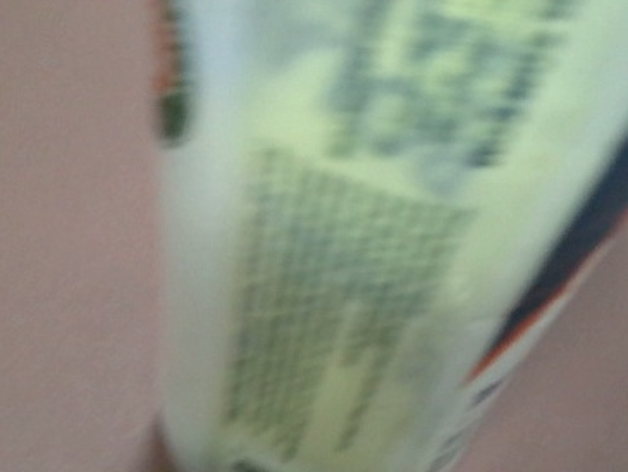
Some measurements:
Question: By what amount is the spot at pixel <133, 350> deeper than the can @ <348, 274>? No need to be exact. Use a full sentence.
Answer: The extra depth of the spot at pixel <133, 350> over the can @ <348, 274> is 0.10 meters.

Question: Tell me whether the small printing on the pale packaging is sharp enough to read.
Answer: No, the small printing is too blurry to read.

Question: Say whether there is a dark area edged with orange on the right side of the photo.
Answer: Yes, there is a dark area with an orange edge on the right side.

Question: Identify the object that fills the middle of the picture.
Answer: It is a pale package or container with blurry dark printing on it.

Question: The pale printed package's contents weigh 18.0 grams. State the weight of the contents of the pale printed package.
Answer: The contents of the pale printed package weigh 18.0 grams.

